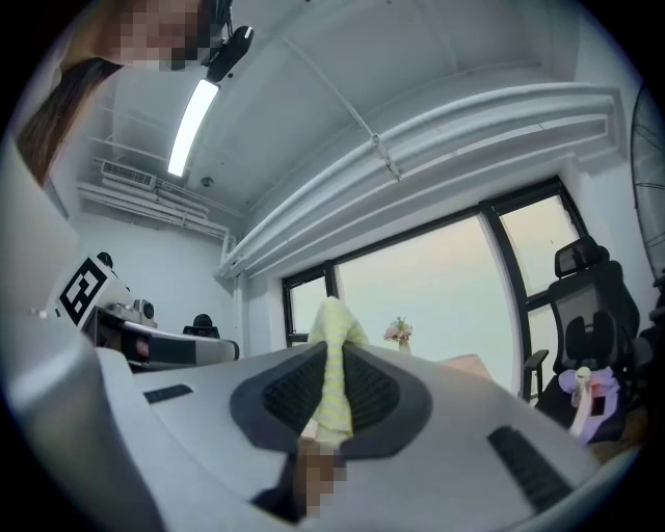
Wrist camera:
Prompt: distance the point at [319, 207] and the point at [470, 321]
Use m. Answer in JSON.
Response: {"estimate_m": 1.60}

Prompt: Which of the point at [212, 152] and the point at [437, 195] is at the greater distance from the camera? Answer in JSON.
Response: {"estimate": "point at [212, 152]"}

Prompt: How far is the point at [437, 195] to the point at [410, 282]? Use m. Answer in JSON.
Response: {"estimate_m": 0.79}

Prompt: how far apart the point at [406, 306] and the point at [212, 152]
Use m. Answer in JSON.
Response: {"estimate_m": 3.13}

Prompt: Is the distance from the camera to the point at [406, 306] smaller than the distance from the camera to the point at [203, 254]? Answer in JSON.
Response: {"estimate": true}

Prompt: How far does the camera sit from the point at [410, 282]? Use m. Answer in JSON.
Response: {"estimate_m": 1.39}

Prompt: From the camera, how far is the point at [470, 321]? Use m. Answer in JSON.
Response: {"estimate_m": 1.01}

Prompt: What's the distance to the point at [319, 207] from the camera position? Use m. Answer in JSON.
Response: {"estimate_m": 1.30}

